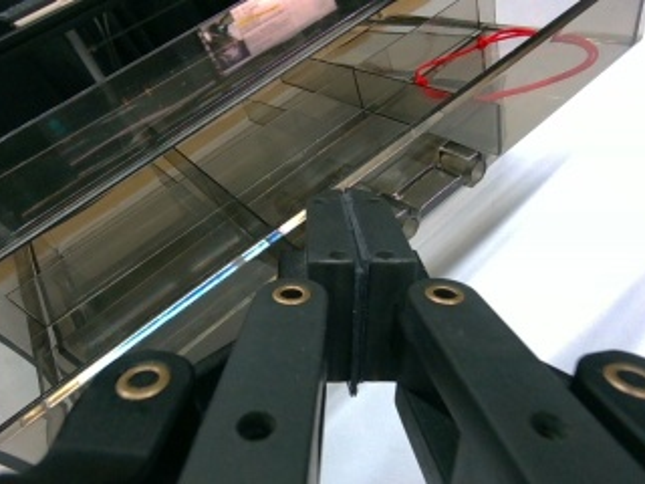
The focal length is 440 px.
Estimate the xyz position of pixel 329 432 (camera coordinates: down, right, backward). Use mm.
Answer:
(71, 3, -162)

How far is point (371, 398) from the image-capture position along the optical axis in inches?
6.59

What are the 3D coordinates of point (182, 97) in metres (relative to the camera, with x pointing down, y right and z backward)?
(-0.080, -0.077, -0.239)

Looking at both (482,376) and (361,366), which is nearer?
(482,376)

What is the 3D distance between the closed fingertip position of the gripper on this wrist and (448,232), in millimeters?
119

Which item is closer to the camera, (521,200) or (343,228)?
(343,228)

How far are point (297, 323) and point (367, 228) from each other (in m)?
0.033

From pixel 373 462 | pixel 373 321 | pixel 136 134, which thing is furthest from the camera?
pixel 136 134

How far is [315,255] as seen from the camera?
8.5cm

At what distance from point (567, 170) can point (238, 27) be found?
0.198m

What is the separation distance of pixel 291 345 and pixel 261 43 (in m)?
0.235

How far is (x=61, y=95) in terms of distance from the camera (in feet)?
4.753

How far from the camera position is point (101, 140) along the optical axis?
0.224 m

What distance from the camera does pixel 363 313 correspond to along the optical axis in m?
0.087

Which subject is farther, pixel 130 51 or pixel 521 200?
pixel 130 51

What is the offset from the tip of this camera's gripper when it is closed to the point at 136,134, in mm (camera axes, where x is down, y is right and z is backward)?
(-59, -106, -117)

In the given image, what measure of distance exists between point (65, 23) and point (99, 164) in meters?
0.911

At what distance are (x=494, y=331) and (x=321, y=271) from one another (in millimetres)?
32

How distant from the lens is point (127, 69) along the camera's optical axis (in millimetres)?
233

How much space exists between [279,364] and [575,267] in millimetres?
163

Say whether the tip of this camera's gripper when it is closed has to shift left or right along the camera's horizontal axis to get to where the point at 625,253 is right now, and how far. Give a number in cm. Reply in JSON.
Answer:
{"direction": "right", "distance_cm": 11.6}

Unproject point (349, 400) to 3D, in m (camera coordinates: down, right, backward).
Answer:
(0.061, 0.010, -0.169)

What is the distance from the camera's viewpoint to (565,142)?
0.784 ft

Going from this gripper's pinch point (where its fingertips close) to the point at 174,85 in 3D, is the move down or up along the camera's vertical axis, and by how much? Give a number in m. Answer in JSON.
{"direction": "up", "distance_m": 0.089}

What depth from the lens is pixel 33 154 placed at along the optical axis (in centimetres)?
21.3

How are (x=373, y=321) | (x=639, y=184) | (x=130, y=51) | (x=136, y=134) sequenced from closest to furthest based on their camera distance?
(x=373, y=321), (x=639, y=184), (x=136, y=134), (x=130, y=51)

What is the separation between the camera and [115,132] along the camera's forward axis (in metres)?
0.227
